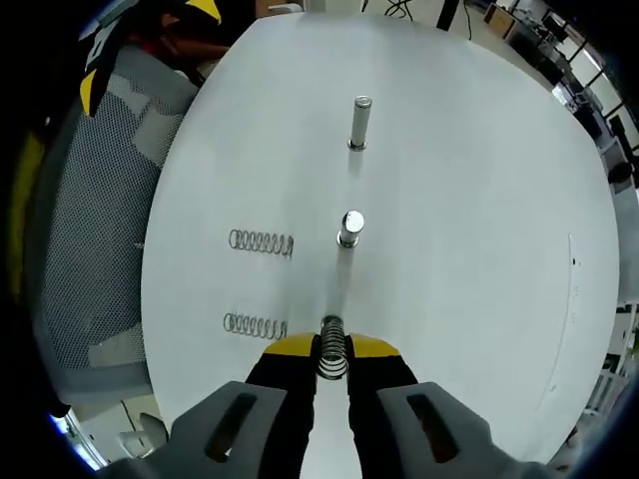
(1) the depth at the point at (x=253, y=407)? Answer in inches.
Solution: 1.8 in or so.
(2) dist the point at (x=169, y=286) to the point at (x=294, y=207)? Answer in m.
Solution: My estimate is 0.149 m.
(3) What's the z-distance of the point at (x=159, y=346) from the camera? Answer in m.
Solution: It's roughly 0.154 m from the lens.
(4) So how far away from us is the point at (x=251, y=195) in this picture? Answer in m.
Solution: The point at (x=251, y=195) sits about 0.173 m away.
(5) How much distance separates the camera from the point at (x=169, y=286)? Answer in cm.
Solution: Approximately 16.3 cm.
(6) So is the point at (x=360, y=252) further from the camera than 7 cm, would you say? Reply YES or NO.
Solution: YES
